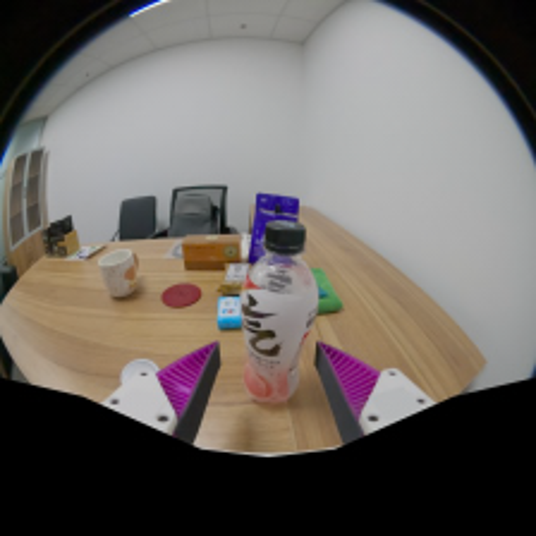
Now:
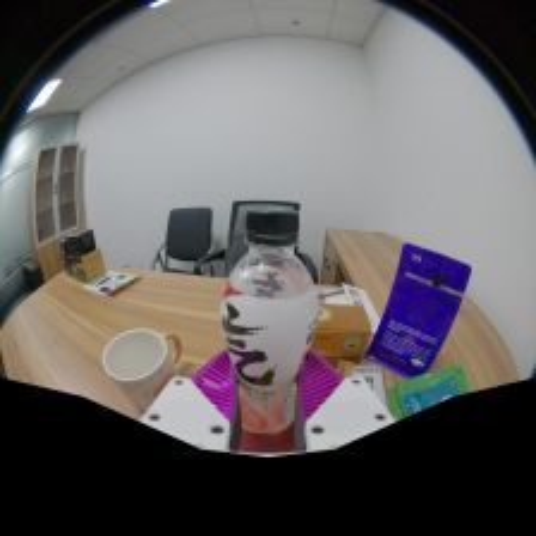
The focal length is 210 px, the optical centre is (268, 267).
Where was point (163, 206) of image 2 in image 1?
[115, 198]
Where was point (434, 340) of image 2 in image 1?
hidden
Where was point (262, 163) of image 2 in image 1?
[197, 154]
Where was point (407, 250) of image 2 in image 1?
[259, 196]
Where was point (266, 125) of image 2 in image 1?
[202, 121]
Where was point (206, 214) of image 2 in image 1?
[152, 201]
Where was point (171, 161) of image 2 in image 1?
[121, 157]
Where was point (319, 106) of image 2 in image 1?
[250, 101]
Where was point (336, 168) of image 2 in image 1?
[261, 154]
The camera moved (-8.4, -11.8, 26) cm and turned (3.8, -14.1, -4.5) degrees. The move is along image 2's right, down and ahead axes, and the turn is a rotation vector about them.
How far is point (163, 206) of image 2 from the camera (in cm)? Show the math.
Same point in image 1: (115, 198)
Lens distortion: too large to triangulate
Depth ~ 162.0 cm
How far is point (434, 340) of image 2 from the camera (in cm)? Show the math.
Same point in image 1: hidden, so can't triangulate
Depth ~ 22.0 cm
